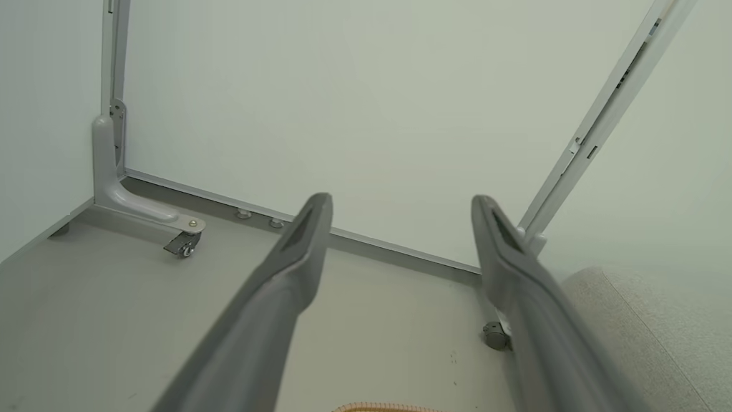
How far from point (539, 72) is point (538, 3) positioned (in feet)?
0.428

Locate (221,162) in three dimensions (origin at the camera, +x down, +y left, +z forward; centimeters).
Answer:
(-9.9, 32.3, 80.2)

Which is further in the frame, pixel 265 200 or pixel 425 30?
pixel 265 200

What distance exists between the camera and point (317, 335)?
712 mm

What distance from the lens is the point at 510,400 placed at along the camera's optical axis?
717 mm

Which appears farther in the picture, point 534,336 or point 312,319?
point 312,319

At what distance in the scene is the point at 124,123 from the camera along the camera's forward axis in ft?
2.464

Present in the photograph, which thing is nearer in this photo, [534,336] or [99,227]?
[534,336]

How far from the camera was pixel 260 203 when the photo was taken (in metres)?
0.854

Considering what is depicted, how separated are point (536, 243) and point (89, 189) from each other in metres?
1.002

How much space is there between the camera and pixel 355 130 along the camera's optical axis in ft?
2.488

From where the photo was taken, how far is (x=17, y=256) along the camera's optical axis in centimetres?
56.2

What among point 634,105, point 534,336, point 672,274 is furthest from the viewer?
point 672,274

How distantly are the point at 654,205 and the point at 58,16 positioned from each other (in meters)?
1.247

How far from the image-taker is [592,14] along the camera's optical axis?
0.627 meters

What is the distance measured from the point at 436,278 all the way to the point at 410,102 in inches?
19.75

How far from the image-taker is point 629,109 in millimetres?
718

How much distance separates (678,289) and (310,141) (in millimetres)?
772

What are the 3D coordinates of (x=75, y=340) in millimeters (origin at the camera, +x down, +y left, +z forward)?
(210, 453, 567)

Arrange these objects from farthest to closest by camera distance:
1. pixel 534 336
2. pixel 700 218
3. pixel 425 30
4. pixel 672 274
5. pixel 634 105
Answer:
pixel 672 274
pixel 700 218
pixel 634 105
pixel 425 30
pixel 534 336

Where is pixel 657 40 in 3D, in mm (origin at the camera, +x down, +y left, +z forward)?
(-340, -600, 644)

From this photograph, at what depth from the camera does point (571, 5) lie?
0.621m

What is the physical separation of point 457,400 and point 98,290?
69.6 cm
